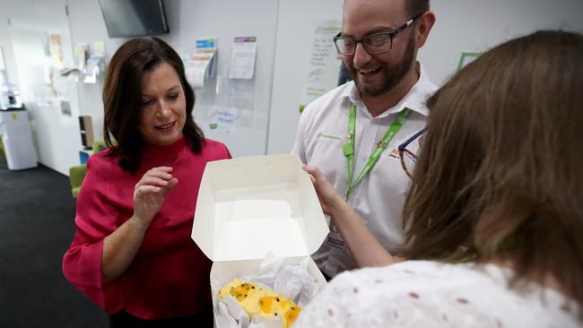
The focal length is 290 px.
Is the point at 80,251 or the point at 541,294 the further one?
the point at 80,251

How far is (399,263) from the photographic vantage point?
432 millimetres

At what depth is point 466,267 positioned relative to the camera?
1.27ft

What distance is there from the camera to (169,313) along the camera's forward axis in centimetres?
103

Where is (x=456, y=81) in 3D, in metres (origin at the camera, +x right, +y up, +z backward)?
(0.28, 0.14, -0.49)

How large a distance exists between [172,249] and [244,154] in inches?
54.5

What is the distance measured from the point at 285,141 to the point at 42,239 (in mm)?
2780

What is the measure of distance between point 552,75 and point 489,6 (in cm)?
115

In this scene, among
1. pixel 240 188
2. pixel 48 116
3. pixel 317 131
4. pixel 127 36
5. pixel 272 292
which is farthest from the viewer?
pixel 48 116

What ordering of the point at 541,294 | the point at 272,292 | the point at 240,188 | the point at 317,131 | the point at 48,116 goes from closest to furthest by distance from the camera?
the point at 541,294 → the point at 272,292 → the point at 240,188 → the point at 317,131 → the point at 48,116

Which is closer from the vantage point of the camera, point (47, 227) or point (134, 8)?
point (134, 8)

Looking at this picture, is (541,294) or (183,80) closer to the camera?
(541,294)

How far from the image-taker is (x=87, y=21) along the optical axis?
3.44 m

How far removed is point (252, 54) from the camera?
2.10 metres

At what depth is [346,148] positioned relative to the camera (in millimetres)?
1053

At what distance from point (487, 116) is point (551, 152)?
88mm

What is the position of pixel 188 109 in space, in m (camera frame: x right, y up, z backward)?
(-0.42, 0.22, -1.17)

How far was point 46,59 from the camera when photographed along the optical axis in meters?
4.19

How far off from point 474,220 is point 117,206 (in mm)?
1002

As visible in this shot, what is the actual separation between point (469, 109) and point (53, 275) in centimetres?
317

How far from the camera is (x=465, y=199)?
18.7 inches

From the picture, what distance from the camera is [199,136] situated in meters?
1.18

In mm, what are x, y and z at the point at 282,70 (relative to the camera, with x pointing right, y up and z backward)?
(-66, 655, -1991)
